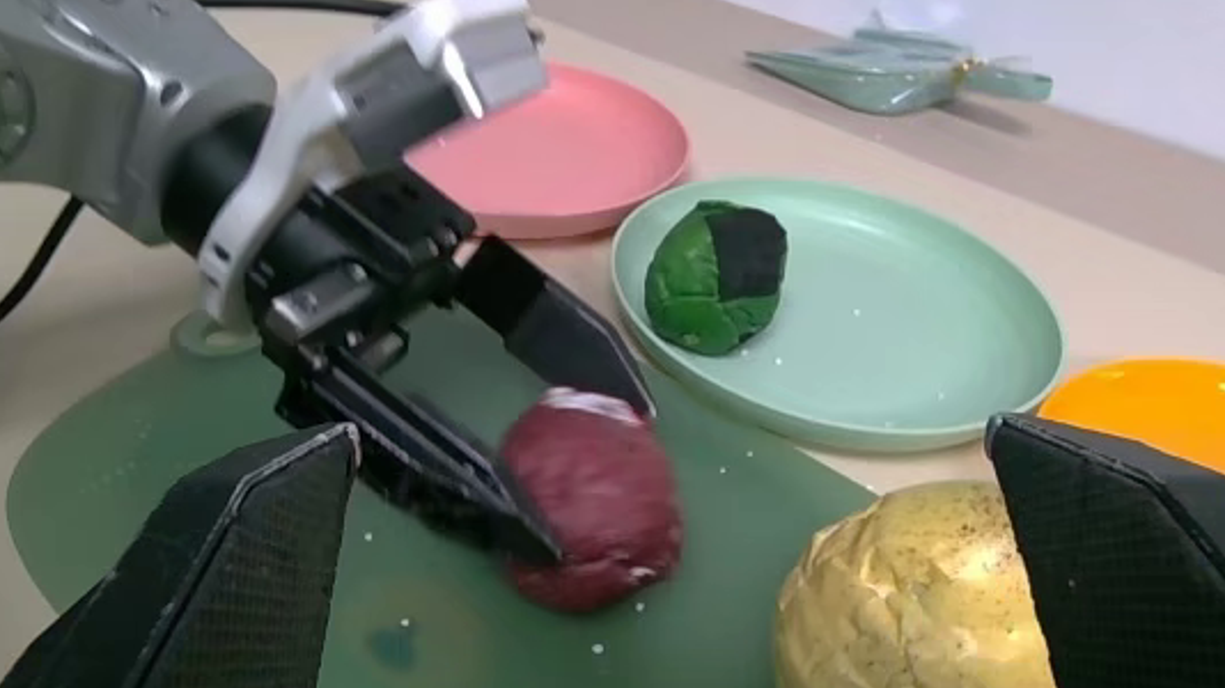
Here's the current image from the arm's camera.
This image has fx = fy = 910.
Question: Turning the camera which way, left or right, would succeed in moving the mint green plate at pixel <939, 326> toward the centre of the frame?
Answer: right

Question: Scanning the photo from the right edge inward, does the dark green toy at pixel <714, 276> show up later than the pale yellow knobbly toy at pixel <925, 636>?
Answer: yes

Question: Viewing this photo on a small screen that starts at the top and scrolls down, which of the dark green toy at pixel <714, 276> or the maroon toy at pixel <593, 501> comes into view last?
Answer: the maroon toy

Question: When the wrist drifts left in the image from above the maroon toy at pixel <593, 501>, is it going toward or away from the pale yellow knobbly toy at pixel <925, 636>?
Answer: away from

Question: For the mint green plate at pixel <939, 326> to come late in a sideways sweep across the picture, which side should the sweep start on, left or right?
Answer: left

